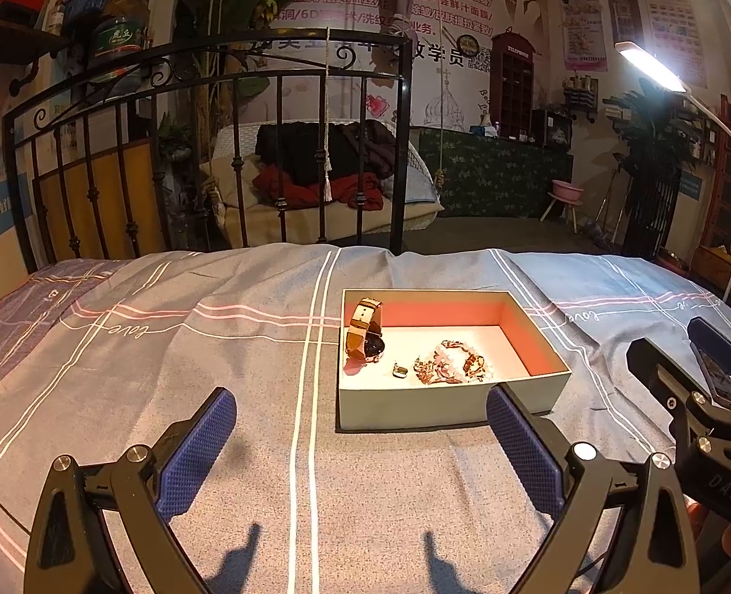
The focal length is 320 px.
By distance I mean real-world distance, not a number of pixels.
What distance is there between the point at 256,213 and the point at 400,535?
1332 millimetres

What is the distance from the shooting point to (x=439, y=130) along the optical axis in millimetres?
2157

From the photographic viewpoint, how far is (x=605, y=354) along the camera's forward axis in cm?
29.3

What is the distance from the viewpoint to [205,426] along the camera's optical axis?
0.08 meters

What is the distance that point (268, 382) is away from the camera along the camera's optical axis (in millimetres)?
270

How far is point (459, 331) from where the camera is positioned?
359 millimetres

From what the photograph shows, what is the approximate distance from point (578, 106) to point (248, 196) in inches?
128.08

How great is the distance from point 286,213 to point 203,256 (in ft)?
2.76

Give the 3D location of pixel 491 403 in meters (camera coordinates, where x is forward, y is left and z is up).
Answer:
(0.099, -0.044, -0.037)

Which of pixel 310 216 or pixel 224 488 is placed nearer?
pixel 224 488

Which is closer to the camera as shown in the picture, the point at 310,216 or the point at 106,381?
the point at 106,381

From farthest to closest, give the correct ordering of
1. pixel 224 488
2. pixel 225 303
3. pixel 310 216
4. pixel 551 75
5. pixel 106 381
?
1. pixel 551 75
2. pixel 310 216
3. pixel 225 303
4. pixel 106 381
5. pixel 224 488

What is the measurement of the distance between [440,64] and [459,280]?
2.77m

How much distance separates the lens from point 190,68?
1.36 m

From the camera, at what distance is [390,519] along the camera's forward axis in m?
0.16

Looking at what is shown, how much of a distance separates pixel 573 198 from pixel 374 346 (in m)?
2.99

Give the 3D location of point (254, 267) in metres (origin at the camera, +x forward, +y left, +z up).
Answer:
(0.458, 0.169, 0.045)

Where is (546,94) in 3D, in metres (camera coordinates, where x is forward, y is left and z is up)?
(2.477, -1.982, 2.209)

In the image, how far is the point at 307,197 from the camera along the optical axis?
130.4cm

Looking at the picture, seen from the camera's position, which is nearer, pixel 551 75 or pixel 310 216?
pixel 310 216

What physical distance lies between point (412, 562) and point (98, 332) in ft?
1.40

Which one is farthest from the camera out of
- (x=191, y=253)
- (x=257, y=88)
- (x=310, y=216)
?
(x=257, y=88)

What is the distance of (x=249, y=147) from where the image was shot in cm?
148.4
